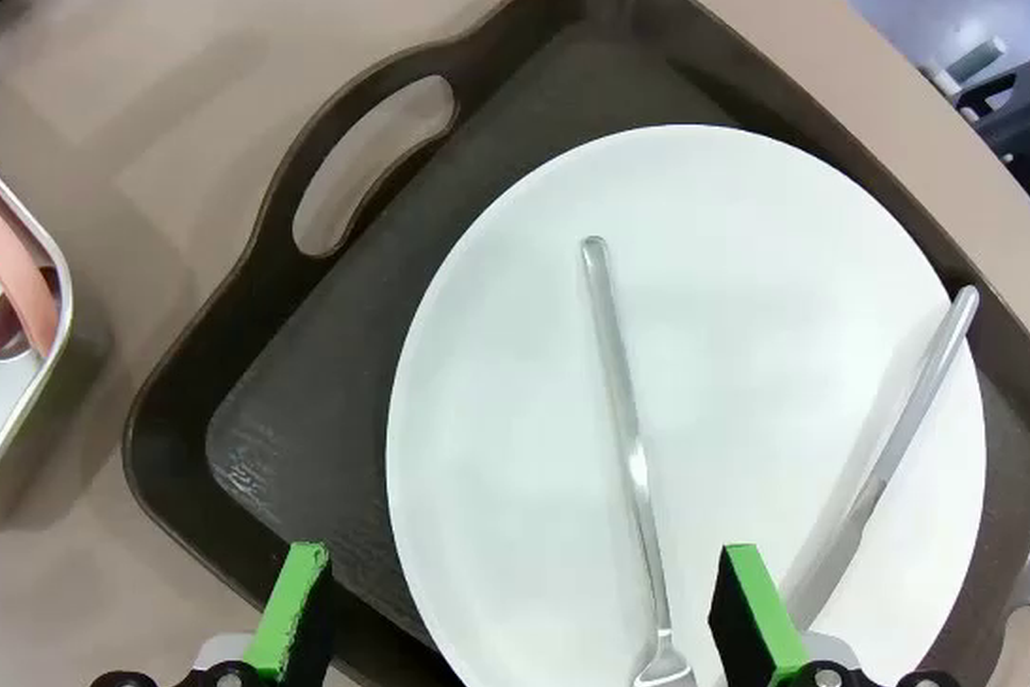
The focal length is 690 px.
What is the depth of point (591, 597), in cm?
23.4
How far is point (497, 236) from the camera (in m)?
0.233
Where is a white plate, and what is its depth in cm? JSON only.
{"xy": [781, 308], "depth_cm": 26.0}
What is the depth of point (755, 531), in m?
0.249
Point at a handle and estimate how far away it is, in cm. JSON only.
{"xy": [614, 357], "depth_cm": 24.2}
